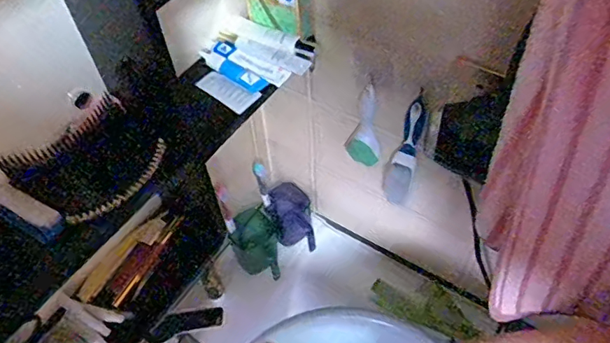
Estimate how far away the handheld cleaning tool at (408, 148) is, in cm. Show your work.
Opposite edges: (421, 92), (389, 201)
Real size parallel to the image plane ~ 15.5 cm
Size in the image = sqrt((421 - 389)**2 + (201 - 92)**2) = 114 px
Focal length ~ 500 px
Depth = focal length * real size / size in the image = 500 * 15.5 / 114 = 68.0 cm
